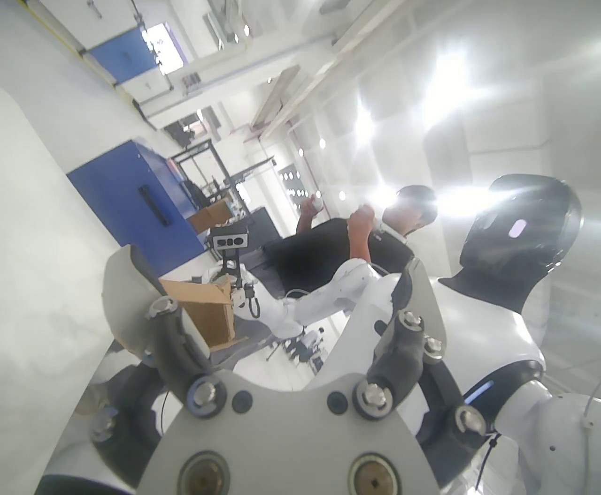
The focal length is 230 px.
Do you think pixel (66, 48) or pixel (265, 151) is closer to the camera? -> pixel (66, 48)
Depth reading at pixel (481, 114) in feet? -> approximately 12.4 feet
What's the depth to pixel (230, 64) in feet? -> approximately 16.5 feet
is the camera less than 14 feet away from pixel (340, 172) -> no
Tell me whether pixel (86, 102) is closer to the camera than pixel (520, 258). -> no
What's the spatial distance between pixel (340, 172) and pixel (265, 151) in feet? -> approximately 8.7 feet
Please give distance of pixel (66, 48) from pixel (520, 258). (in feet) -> approximately 16.5 feet
